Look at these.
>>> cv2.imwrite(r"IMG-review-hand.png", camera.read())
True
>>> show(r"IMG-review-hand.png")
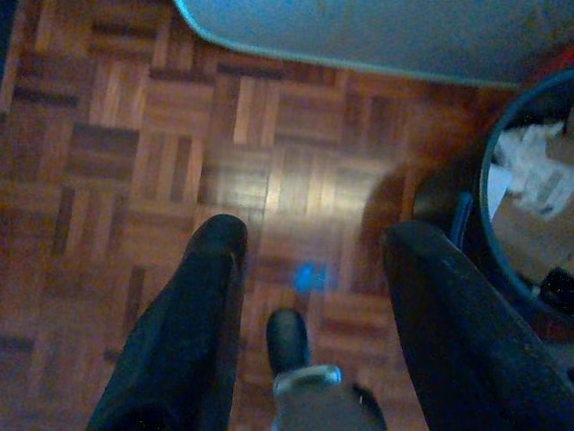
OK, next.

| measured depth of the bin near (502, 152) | 499 mm |
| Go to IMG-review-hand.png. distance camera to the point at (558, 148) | 488 mm |
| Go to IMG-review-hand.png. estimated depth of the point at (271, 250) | 641 mm |
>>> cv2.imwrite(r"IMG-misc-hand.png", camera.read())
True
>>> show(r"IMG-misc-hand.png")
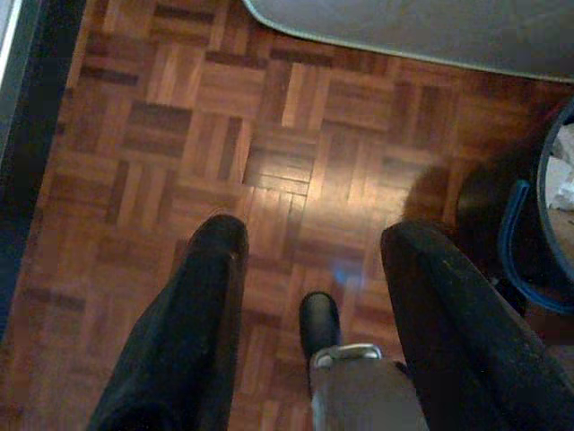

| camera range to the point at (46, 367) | 659 mm |
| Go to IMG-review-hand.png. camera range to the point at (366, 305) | 639 mm |
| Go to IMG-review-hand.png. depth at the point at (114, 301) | 625 mm |
